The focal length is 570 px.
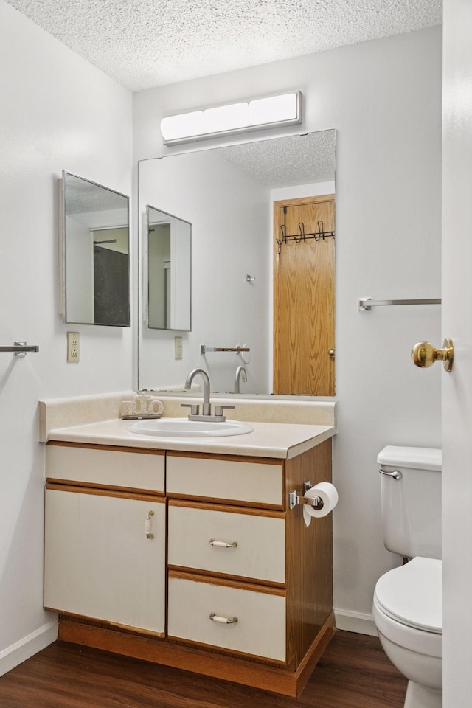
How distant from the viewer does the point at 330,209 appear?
2369 millimetres

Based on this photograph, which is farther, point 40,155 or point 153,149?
point 153,149

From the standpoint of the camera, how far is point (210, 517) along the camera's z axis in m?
1.92

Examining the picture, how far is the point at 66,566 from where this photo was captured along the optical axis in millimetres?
2164

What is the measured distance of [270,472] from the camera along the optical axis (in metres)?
1.83

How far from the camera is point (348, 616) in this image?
7.63 feet

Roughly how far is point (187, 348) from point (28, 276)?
0.79 meters

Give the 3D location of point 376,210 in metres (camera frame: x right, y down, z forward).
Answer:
(0.57, -0.58, 2.30)

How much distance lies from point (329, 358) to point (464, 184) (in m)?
1.67

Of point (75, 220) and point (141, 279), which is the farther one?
point (141, 279)

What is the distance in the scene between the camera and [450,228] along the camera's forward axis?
2.92 feet

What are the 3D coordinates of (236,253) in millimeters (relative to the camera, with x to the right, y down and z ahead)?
(2, -447, 2527)

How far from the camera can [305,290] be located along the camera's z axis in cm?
240

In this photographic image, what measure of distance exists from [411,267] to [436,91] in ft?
2.23

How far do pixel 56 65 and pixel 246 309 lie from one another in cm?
125

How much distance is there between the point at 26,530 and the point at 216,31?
2065 mm

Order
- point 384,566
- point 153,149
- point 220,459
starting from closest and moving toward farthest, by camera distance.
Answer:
point 220,459
point 384,566
point 153,149

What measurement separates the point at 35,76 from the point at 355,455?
6.38 feet

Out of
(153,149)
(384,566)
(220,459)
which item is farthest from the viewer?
(153,149)

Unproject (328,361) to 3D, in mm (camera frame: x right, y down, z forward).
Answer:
(386, 32, 2375)

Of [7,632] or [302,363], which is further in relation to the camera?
[302,363]

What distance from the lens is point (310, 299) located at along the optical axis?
2.39 metres

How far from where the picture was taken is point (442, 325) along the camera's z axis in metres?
1.02
